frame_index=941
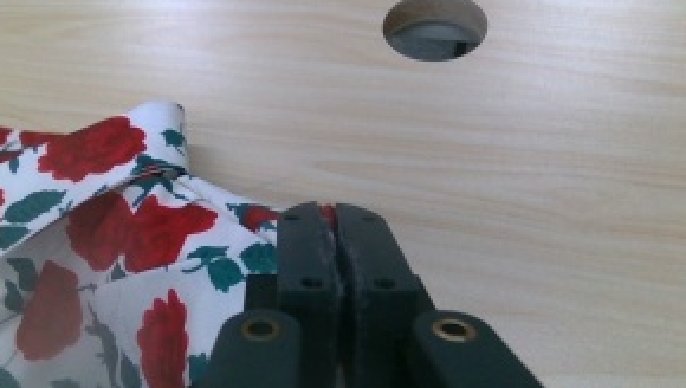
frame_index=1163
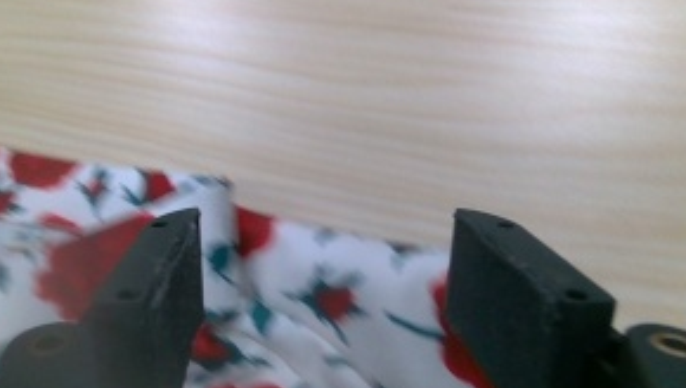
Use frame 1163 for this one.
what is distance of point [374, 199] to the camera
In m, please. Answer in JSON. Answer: {"value_m": 0.191}
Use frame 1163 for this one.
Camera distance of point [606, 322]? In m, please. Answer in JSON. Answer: {"value_m": 0.074}
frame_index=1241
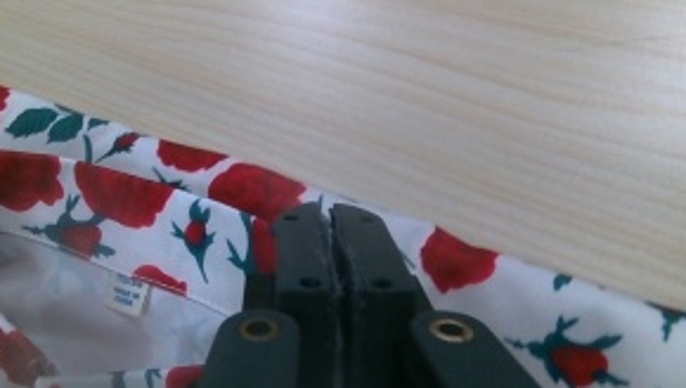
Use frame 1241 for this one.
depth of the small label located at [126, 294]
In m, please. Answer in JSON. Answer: {"value_m": 0.152}
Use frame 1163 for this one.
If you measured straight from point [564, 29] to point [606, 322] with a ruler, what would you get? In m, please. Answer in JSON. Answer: {"value_m": 0.195}
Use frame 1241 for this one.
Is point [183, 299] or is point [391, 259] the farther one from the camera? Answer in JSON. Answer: {"value": "point [183, 299]"}
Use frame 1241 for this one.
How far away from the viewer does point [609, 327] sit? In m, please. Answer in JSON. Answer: {"value_m": 0.111}
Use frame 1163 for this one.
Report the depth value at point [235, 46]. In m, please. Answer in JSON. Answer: {"value_m": 0.242}
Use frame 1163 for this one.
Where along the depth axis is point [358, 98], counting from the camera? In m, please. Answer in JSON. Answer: {"value_m": 0.220}
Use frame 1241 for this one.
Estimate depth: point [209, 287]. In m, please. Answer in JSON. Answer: {"value_m": 0.146}
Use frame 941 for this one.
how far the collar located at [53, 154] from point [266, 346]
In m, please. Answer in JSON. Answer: {"value_m": 0.163}
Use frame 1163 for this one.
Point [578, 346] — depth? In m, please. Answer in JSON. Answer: {"value_m": 0.074}
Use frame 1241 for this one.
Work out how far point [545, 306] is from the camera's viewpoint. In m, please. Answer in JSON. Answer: {"value_m": 0.120}
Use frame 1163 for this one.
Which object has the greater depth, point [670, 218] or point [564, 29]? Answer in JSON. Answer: {"value": "point [564, 29]"}
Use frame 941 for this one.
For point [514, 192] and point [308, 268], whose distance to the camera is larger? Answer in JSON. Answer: {"value": "point [514, 192]"}
